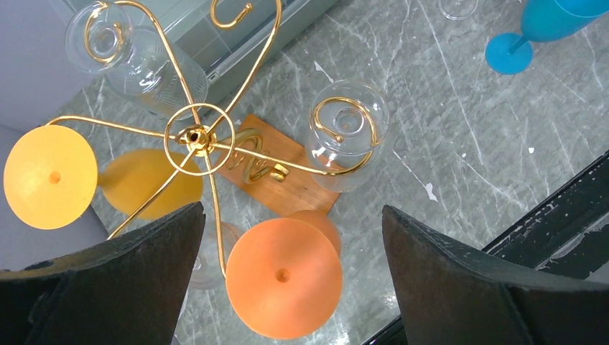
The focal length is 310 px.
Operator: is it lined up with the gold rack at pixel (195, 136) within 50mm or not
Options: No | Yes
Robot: No
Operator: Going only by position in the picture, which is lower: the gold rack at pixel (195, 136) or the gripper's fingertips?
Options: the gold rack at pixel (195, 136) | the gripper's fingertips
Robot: the gripper's fingertips
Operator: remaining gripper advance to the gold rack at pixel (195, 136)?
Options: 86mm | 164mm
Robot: 86mm
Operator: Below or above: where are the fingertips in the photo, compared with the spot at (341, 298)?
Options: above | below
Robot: above
